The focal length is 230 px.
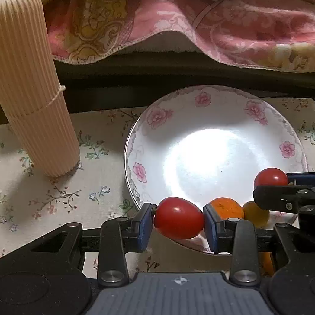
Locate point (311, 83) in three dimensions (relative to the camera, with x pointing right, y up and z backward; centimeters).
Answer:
(22.1, 10.8, -25.7)

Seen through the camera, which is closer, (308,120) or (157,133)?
(157,133)

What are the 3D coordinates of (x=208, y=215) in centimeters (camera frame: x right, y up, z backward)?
(2.9, -3.4, -12.8)

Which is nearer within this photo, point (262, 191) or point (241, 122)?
point (262, 191)

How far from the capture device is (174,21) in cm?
17.4

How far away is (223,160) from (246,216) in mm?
72

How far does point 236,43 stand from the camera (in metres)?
0.203

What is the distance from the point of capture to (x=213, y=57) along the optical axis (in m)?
0.205

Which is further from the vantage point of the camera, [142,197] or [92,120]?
[92,120]

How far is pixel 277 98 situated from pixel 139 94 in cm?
17.7

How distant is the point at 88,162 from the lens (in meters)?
0.253

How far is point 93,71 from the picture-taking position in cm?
26.0

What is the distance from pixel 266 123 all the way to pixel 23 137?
254 mm

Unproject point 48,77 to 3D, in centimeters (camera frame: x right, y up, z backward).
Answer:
(-9.0, 6.5, -16.0)

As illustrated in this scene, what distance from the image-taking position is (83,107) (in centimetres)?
27.3

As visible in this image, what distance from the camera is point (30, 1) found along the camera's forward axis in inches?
4.38

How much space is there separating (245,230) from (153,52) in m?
0.228

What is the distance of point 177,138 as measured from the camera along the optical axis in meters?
0.246

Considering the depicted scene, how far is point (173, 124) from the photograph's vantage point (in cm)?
24.8

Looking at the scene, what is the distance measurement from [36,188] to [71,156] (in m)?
0.059

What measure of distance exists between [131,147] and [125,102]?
3.20 inches

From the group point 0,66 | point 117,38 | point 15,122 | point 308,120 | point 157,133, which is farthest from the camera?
point 308,120

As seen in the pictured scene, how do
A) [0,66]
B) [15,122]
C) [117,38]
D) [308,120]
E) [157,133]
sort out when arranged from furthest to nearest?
[308,120] > [157,133] > [117,38] > [15,122] > [0,66]
